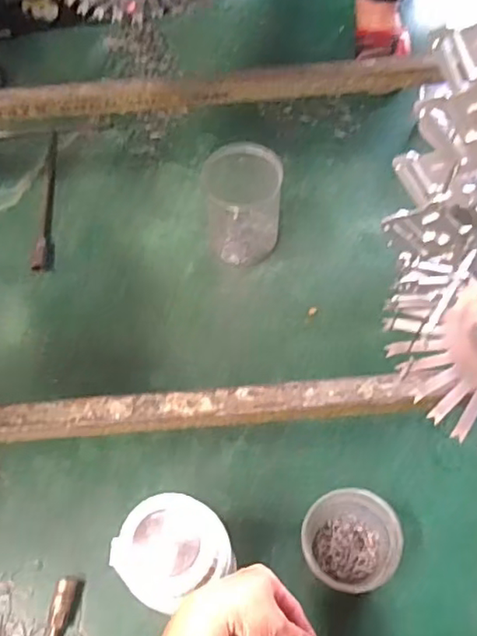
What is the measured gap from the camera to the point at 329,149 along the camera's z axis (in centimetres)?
98.0

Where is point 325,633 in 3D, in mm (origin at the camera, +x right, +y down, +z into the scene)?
(93, 338, 627)

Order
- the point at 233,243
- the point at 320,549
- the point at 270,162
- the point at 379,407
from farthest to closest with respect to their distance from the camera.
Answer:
the point at 233,243
the point at 270,162
the point at 320,549
the point at 379,407

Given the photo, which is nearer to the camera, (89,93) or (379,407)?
(379,407)

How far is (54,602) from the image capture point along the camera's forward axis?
644 mm

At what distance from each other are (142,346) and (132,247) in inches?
6.66

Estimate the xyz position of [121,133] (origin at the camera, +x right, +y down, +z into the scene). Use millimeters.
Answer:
(-198, -308, 1049)

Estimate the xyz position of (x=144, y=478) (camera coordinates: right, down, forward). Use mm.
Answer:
(-115, 195, 725)

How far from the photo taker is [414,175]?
1.368 ft

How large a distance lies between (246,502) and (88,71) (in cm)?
87.9

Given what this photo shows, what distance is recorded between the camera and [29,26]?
1.170m

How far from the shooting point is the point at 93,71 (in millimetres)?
1178

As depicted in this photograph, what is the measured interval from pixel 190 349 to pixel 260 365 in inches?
3.88

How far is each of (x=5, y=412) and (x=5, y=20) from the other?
0.863 metres

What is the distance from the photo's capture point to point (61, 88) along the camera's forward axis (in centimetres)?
86.2

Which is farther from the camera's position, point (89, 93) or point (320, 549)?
point (89, 93)

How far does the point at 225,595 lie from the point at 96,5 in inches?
24.63

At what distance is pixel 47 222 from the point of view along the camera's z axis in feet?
3.090

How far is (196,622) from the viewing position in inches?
16.06

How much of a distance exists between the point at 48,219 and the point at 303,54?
1.785 feet

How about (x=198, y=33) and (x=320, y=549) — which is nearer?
(x=320, y=549)

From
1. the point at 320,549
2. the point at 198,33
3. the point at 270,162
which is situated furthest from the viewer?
the point at 198,33

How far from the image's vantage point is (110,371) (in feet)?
2.695
